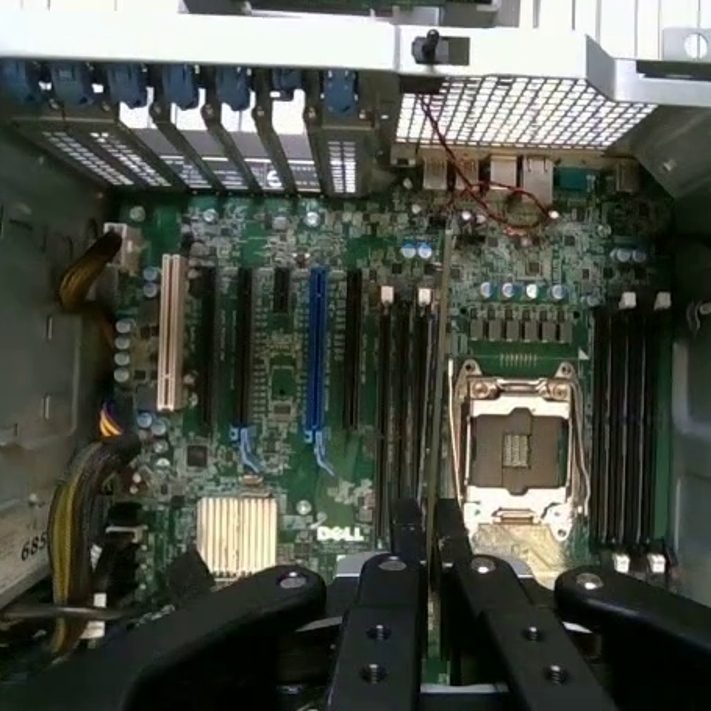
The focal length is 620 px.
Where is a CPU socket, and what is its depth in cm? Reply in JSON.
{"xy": [513, 449], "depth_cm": 35.1}
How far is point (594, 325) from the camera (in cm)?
35.6
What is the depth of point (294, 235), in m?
0.354
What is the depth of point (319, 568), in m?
0.350
